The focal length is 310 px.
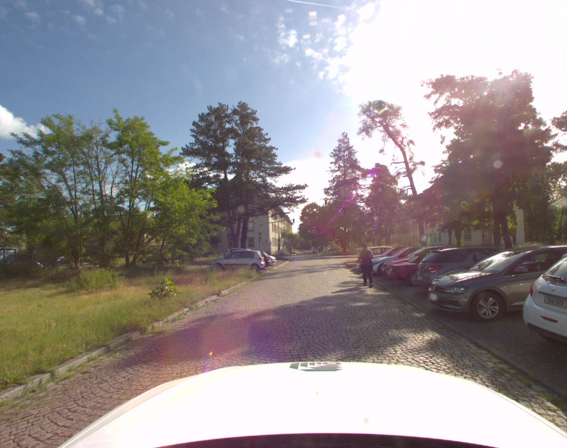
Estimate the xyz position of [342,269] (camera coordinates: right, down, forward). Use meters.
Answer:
(4.10, 3.07, 21.07)

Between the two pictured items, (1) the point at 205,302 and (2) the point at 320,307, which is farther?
(1) the point at 205,302

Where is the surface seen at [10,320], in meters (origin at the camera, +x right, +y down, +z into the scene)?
(-5.93, 2.10, 7.36)

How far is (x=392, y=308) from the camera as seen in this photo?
7520 mm

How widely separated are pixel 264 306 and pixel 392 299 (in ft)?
12.5

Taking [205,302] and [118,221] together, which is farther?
[118,221]

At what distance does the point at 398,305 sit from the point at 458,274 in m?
1.78

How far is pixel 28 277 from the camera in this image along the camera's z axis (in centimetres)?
1753

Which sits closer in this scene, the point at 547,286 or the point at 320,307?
the point at 547,286

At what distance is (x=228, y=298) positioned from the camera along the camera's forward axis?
10.3m

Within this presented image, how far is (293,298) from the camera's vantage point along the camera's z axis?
9.26 metres

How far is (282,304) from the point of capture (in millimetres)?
8495

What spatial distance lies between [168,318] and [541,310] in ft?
23.6

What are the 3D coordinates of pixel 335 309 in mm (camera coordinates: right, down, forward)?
(1273, 2032, 7403)

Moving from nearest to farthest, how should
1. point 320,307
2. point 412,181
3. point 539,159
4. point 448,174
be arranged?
point 320,307 < point 539,159 < point 448,174 < point 412,181

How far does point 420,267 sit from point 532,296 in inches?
198

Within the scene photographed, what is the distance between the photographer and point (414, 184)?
127 ft

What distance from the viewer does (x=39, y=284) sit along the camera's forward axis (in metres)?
15.0

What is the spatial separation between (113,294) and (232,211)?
3392cm

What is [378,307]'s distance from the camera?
293 inches

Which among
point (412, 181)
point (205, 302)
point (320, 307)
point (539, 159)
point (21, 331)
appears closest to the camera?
point (21, 331)

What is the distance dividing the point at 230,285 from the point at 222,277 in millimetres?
2150

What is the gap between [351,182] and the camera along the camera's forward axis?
59.9m
